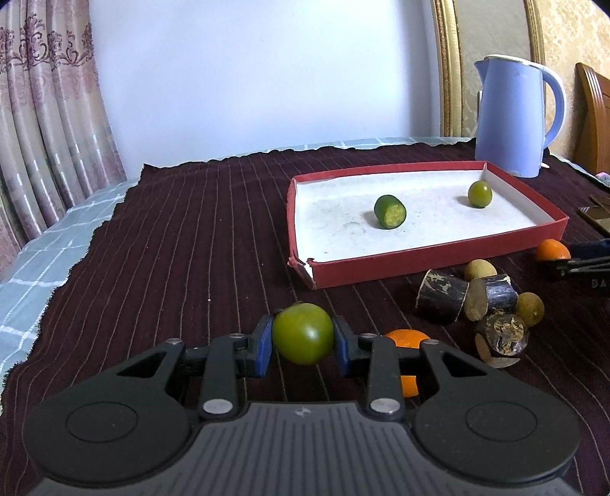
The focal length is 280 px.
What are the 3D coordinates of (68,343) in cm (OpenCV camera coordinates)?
(-23.8, 9.1, 20.6)

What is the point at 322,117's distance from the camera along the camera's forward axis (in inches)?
34.20

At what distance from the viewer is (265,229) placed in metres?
0.34

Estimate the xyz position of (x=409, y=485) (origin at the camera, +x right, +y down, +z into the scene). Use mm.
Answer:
(19, 41, 35)

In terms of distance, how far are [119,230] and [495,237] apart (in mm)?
516

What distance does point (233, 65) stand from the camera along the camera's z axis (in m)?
0.78

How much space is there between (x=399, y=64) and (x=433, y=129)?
9.55 inches

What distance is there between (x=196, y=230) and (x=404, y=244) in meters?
0.26

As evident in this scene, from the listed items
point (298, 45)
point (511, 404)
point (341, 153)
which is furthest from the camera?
point (298, 45)

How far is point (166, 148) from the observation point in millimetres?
960

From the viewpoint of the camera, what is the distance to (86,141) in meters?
0.84

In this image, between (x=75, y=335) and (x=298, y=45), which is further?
(x=298, y=45)

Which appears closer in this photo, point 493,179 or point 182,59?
point 493,179

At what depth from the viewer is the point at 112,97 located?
32.56 inches

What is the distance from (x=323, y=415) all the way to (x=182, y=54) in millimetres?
1092

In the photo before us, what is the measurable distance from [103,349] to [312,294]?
0.657ft

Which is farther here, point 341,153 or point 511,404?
point 341,153

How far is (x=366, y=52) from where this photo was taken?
721mm

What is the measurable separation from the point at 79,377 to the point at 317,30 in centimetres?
99.0

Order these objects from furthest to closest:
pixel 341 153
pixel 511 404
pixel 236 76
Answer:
1. pixel 236 76
2. pixel 341 153
3. pixel 511 404

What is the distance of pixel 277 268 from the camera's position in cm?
27.7

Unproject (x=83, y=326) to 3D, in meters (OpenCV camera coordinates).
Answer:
(-0.230, 0.076, 0.227)

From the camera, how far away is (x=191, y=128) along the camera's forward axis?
0.91 m
